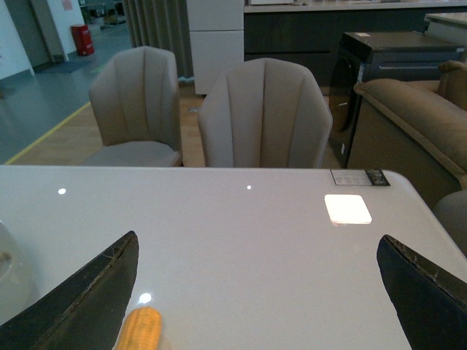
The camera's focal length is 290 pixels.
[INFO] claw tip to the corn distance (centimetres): 34.4
